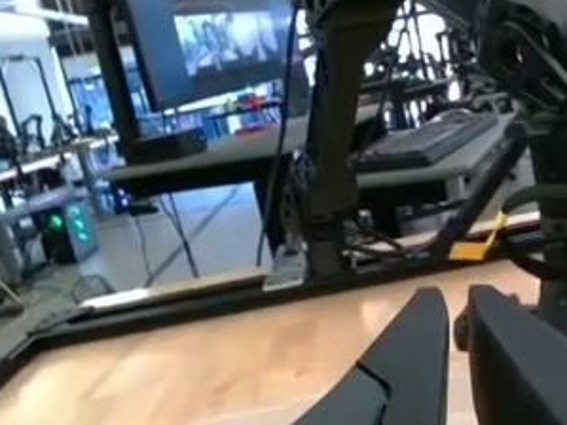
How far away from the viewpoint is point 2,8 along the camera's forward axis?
17.175ft

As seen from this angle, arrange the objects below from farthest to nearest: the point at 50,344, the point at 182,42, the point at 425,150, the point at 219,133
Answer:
the point at 219,133
the point at 182,42
the point at 425,150
the point at 50,344

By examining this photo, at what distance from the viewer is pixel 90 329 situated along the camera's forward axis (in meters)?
0.82

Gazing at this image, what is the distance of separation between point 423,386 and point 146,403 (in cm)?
57.7

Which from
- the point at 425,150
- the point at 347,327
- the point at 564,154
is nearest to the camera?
the point at 564,154

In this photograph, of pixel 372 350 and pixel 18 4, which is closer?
pixel 372 350

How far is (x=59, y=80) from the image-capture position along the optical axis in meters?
5.53

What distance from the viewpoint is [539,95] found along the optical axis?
30.6cm

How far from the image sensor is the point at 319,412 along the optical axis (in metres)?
0.07

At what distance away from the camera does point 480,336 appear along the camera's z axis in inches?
3.51

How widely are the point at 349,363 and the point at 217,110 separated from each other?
926 mm

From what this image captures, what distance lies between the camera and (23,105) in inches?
206.62

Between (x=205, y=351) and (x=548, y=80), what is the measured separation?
49.6 centimetres

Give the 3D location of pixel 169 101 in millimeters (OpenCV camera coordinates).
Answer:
(-213, -216, 1245)

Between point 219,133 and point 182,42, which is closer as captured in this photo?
point 182,42

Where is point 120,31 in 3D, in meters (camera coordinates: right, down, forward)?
(-0.327, -0.375, 1.333)

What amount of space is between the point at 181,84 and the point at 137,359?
27.56 inches

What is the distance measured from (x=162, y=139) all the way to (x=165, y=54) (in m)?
0.18

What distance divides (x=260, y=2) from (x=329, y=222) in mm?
981

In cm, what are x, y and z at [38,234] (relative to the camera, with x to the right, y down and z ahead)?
(-168.4, 14.9, 469.4)

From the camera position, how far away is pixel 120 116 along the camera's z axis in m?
1.37

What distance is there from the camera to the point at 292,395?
54.6cm

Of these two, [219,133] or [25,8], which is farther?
[25,8]
